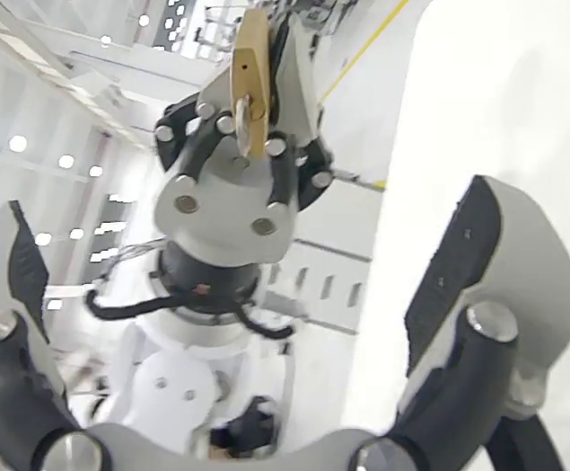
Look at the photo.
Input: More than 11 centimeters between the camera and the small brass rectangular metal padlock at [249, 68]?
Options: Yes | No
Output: Yes
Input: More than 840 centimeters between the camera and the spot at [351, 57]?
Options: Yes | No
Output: No
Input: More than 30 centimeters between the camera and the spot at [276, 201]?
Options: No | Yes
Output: No
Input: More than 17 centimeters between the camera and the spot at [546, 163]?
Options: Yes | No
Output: Yes
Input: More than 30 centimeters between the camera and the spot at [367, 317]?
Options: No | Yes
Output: Yes
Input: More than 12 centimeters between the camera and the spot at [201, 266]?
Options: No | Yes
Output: Yes
